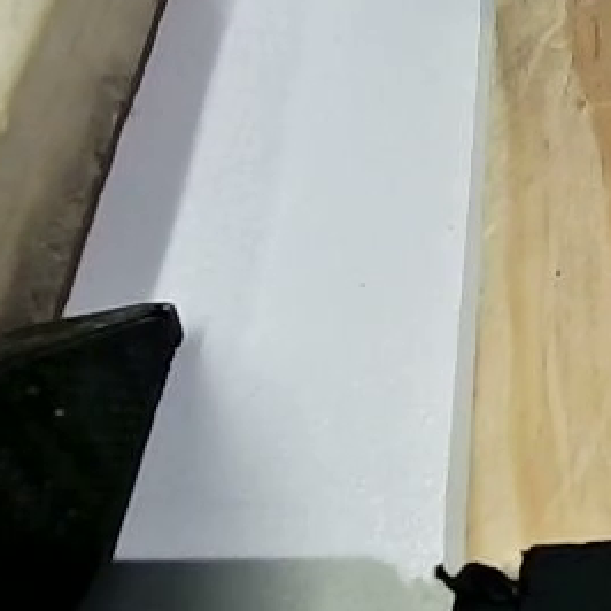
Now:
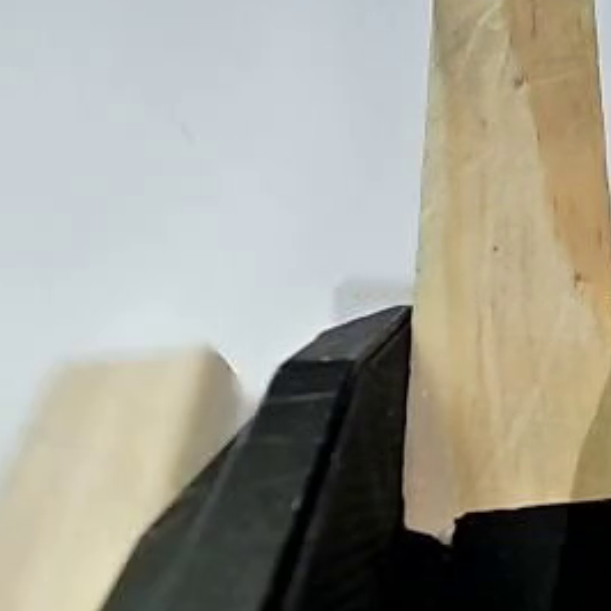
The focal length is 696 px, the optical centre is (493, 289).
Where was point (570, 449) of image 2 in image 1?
moved
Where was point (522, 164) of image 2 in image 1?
moved
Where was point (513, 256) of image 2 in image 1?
moved
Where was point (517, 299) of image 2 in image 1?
moved
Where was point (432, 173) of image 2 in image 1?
moved
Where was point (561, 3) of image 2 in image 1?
moved
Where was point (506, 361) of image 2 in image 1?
moved
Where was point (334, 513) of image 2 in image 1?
on the gripper
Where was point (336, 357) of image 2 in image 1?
on the gripper
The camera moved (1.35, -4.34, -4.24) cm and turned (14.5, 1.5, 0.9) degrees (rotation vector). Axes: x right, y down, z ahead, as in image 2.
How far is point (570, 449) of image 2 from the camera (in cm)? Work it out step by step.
Same point in image 1: it moved, so can't triangulate
Estimated depth ~ 8.7 cm
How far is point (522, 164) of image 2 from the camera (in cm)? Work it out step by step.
Same point in image 1: it moved, so can't triangulate
Estimated depth ~ 10.8 cm
